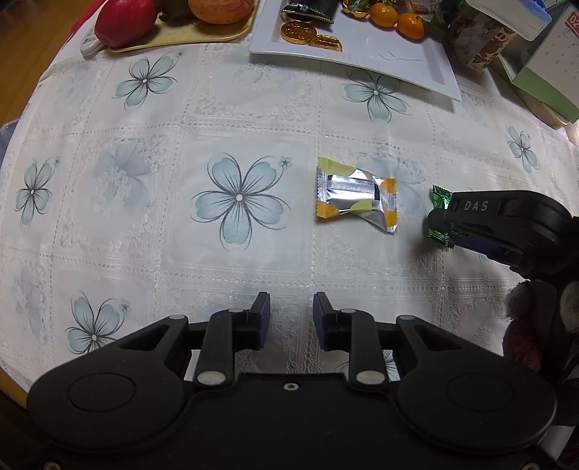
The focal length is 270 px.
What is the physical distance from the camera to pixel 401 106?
25.3 centimetres

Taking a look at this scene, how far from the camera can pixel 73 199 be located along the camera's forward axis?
20.0 centimetres

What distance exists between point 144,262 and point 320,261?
146mm

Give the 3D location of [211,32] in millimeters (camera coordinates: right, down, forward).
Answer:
(-98, -246, 246)

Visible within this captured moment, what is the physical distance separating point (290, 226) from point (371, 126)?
13.0 centimetres

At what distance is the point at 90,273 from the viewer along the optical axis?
0.628 feet

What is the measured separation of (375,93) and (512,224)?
20.7 cm

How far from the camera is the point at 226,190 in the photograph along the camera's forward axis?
218 mm

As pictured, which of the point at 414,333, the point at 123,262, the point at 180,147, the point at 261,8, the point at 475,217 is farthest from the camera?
the point at 261,8

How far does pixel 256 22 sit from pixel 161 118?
0.516 feet

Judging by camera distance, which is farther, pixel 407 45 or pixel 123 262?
pixel 407 45

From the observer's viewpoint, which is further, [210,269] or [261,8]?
[261,8]

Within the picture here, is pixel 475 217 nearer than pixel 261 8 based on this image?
Yes

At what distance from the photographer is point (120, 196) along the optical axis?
0.206m

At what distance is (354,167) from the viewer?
0.217m

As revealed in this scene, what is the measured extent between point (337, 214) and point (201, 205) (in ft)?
0.364

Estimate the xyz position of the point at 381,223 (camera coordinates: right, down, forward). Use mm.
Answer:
(75, -11, 219)

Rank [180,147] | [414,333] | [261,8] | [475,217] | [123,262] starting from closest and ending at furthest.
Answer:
[414,333]
[475,217]
[123,262]
[180,147]
[261,8]

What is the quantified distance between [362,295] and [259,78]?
0.230 m

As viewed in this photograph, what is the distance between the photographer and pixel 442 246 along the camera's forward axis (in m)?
0.230

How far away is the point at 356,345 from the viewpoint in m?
0.078

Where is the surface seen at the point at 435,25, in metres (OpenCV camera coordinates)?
(0.198, -0.292, 0.246)

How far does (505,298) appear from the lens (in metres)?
0.230
